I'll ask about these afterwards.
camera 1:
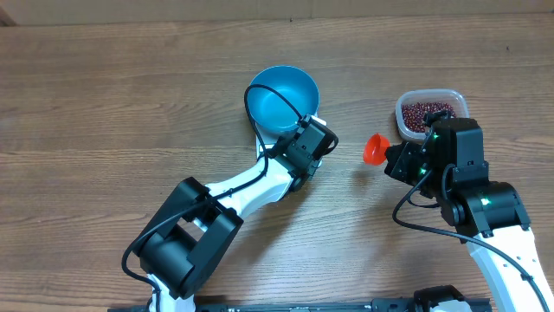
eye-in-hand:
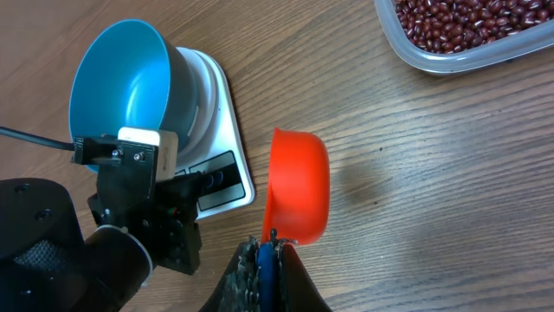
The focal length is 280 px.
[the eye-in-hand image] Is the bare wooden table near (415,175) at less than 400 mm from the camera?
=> Yes
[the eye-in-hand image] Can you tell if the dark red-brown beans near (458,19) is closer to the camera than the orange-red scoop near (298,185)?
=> No
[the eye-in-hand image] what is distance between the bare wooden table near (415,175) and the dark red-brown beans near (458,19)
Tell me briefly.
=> Straight line: 127 mm.
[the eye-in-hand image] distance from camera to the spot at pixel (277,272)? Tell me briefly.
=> Roughly 74 mm from the viewpoint.
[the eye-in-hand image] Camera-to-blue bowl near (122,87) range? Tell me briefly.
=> Close to 360 mm.
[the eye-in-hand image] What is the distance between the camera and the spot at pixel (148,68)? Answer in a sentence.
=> That's 354 mm.
